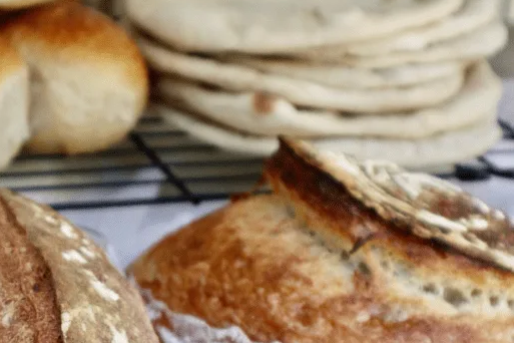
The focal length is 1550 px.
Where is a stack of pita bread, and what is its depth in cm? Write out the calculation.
Pixel: (320, 50)
Endpoints: (127, 11), (500, 86)
Apparent size = sqrt((500 - 127)**2 + (86 - 11)**2) = 380 px
True size ~ 18.7 cm
Depth = focal length * true size / apparent size = 1550 * 18.7 / 380 = 76.3 cm
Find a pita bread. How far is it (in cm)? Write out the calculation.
Pixel: (334, 122)
Endpoints: (159, 98), (493, 110)
Apparent size = sqrt((493 - 159)**2 + (110 - 98)**2) = 334 px
True size ~ 16.2 cm
Depth = focal length * true size / apparent size = 1550 * 16.2 / 334 = 75.2 cm
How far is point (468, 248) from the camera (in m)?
0.59
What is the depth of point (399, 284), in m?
0.59
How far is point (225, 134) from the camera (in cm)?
76.1
